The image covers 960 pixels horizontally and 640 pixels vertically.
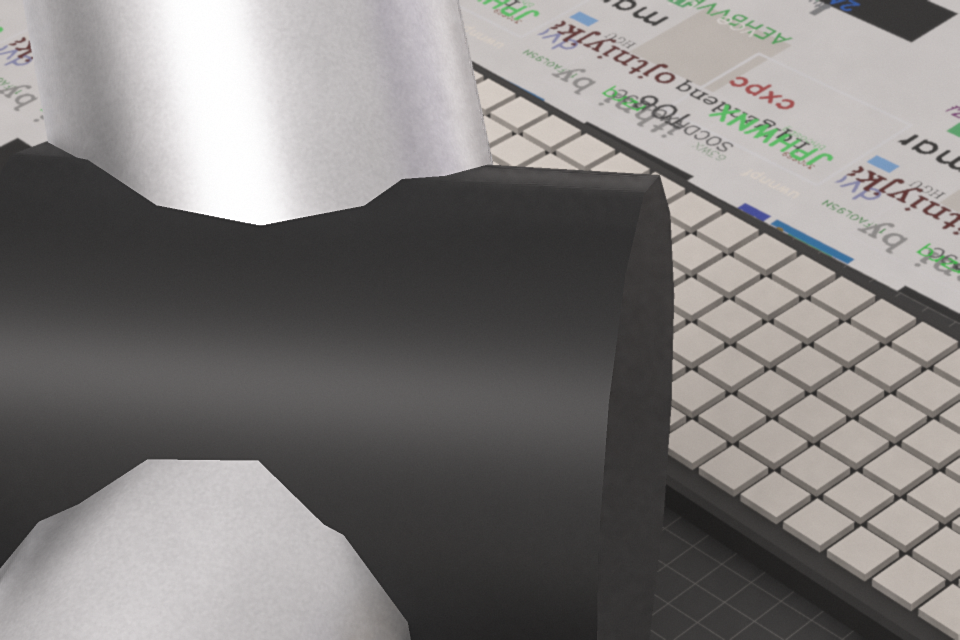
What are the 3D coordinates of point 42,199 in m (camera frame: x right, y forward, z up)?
(-0.069, 0.438, 0.019)

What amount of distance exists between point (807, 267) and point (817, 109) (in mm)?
1573

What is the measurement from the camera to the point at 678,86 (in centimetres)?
258.7

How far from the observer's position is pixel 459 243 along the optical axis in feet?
1.39

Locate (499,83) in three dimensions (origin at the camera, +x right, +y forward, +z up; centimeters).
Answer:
(0.8, 110.7, 9.5)

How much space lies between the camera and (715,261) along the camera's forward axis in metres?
1.00

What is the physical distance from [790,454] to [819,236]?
58.66 inches

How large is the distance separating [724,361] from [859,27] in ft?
5.75

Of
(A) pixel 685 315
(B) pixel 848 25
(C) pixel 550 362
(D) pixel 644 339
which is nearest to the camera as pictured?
(C) pixel 550 362

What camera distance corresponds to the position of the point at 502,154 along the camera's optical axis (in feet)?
3.48

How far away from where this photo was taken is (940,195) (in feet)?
7.96

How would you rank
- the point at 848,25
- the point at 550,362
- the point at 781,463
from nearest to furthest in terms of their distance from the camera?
the point at 550,362 < the point at 781,463 < the point at 848,25

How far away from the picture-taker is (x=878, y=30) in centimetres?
264.9

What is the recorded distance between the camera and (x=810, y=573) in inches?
34.29

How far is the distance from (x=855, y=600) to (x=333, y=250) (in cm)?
46.9

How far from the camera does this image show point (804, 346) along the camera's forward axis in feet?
3.15

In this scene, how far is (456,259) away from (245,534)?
53 millimetres

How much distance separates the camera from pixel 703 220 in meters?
1.02

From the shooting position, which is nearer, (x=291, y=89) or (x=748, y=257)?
(x=291, y=89)

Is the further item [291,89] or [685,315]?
[685,315]

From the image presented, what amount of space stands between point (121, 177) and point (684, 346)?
53.6 centimetres

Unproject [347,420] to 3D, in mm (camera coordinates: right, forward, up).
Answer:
(-20, 411, -15)

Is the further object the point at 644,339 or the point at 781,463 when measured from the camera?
the point at 781,463
